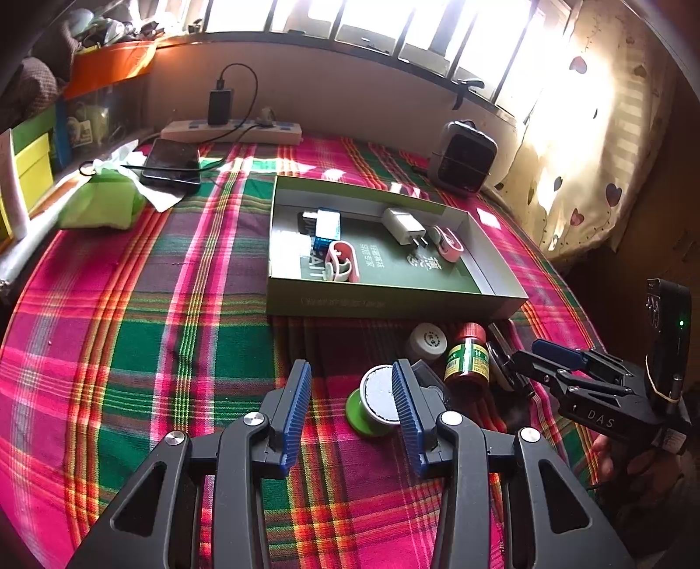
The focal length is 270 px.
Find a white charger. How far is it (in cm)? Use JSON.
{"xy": [403, 225], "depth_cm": 26.7}
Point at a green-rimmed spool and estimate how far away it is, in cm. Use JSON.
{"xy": [376, 401], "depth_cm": 12.7}
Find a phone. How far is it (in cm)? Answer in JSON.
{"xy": [172, 155], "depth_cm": 26.0}
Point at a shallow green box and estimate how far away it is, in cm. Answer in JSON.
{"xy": [393, 301], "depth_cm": 18.8}
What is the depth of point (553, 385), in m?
0.15
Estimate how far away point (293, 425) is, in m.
0.08
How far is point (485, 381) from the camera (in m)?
0.15
